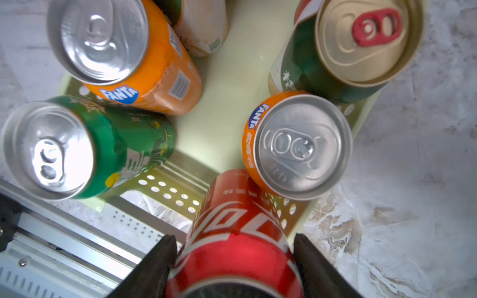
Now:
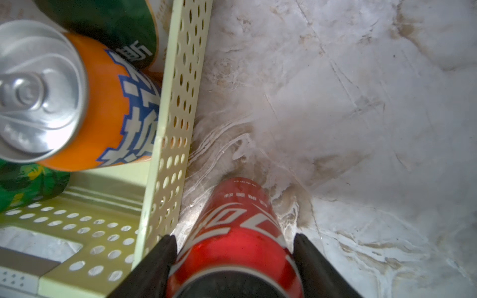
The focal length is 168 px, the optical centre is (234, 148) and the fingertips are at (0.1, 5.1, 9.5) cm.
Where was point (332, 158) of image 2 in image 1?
[389, 210]
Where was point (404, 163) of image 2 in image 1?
[438, 230]
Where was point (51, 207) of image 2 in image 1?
[153, 177]
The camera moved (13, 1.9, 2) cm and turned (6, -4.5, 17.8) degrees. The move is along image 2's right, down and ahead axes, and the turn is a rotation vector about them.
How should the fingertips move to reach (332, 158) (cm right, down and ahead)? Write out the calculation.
Same point in image 1: (389, 210)
Lens distortion: small
Without the rotation = (389, 210) rotated by (-6, 4.5, -17.8) degrees = (437, 177)
Shift in x = 437 - 332 = 105 px
Pixels from centre = 437 - 234 = 203 px
Depth = (focal length * move right - pixels from centre * move ahead) / shift = (168 * 13 - 203 * 2) / 105 = (2184 - 406) / 105 = 1778 / 105 = 16.9 cm
Right of the camera = (x - centre x) * depth / focal length = (332 - 234) * 16.9 / 168 = 9.9 cm
Down from the camera = (y - centre y) * depth / focal length = (158 - 148) * 16.9 / 168 = 1.0 cm
Offset = (right, down, depth) - fingertips = (9.9, 1.0, 16.9) - (0.1, 5.1, 9.5) = (9.8, -4.1, 7.4) cm
Between the fingers? no
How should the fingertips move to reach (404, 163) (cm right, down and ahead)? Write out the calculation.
Same point in image 1: (438, 230)
Lens distortion: small
Without the rotation = (438, 230) rotated by (-6, 4.5, -17.8) degrees = (506, 183)
Shift in x = 506 - 404 = 102 px
Pixels from centre = 506 - 234 = 272 px
Depth = (focal length * move right - pixels from centre * move ahead) / shift = (168 * 13 - 272 * 2) / 102 = (2184 - 544) / 102 = 1640 / 102 = 16.1 cm
Right of the camera ~ 16.4 cm
Down from the camera ~ 1.3 cm
Offset = (right, down, depth) - fingertips = (16.4, 1.3, 16.1) - (0.1, 5.1, 9.5) = (16.3, -3.8, 6.6) cm
Between the fingers? no
